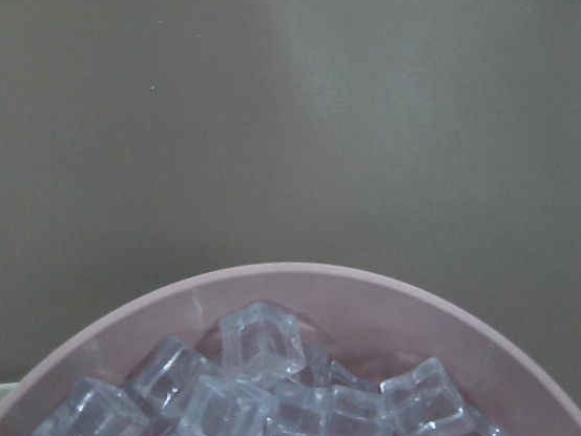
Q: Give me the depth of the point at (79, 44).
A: about 12.7 inches
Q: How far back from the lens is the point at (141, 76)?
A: about 12.4 inches
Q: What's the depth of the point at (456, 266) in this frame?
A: about 10.6 inches
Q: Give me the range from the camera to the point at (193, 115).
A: about 11.9 inches
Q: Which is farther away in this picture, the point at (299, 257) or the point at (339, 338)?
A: the point at (299, 257)
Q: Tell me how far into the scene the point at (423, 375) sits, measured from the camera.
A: about 6.8 inches
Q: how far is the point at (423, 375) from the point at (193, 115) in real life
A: about 8.2 inches
